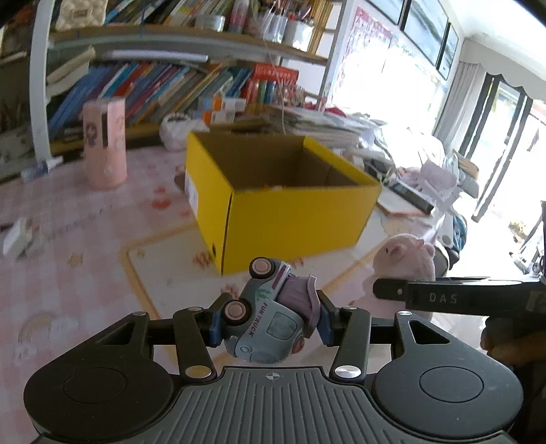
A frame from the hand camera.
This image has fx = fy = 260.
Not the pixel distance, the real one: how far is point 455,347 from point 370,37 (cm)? 179.5
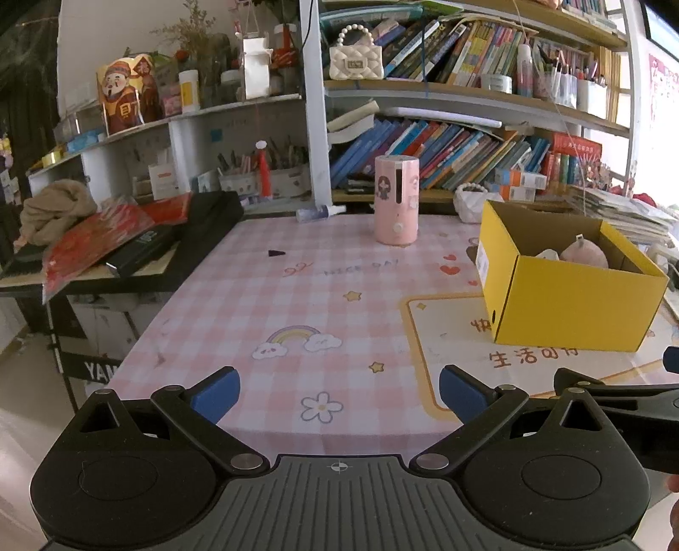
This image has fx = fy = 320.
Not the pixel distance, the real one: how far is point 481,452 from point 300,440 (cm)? 23.6
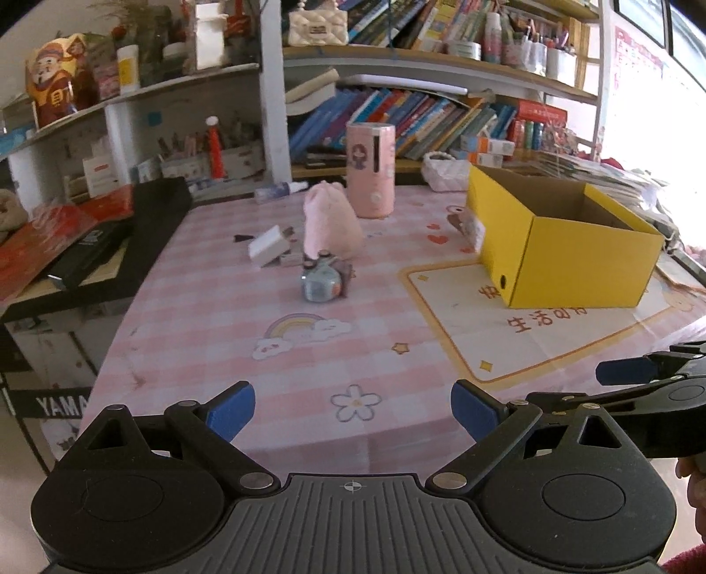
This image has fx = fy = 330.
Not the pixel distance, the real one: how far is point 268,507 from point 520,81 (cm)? 101.3
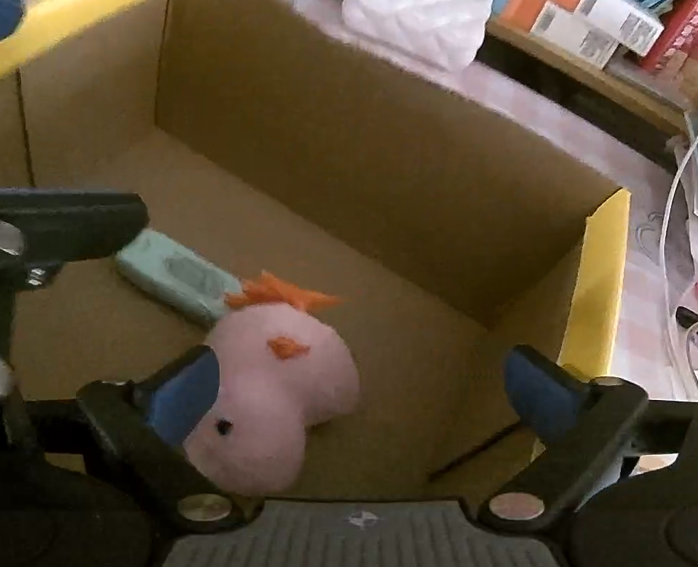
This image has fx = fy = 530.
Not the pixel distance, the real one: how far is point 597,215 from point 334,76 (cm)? 12.7
